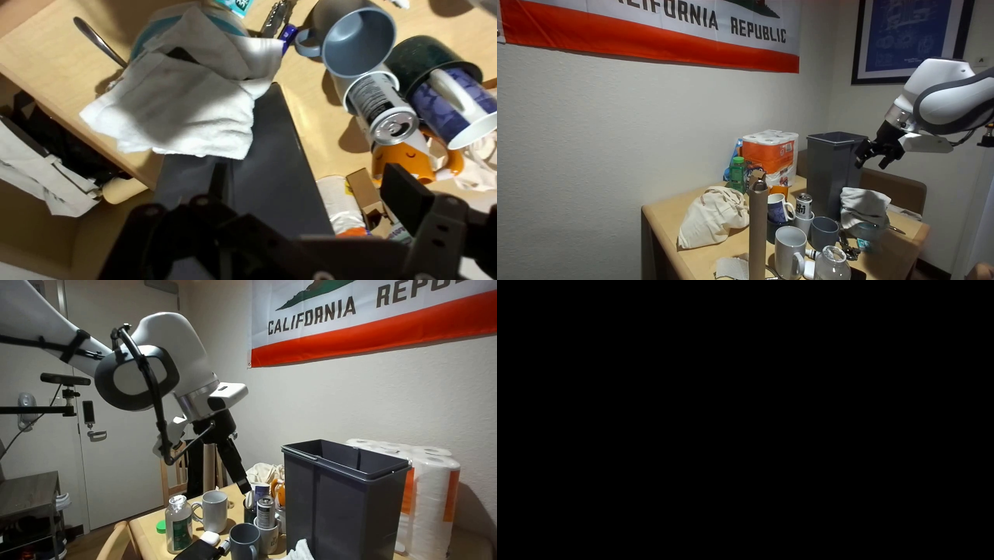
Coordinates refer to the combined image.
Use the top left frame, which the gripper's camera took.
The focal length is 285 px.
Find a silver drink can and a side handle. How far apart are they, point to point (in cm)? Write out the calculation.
Silver drink can: at (384, 107), depth ~ 35.2 cm
Side handle: at (309, 50), depth ~ 35.6 cm
Gap in the image plane ~ 11.6 cm
Depth gap = 35.6 - 35.2 = 0.4 cm
Total distance = sqrt(gap in the image plane**2 + depth gap**2) = sqrt(11.6**2 + 0.4**2) = 11.6 cm
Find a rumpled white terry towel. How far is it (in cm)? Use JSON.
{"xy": [186, 109], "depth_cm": 34.7}
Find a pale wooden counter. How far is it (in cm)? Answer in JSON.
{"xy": [57, 66], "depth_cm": 42.9}
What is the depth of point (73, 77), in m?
0.444
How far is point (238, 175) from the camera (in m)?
0.346
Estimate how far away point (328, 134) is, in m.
0.576
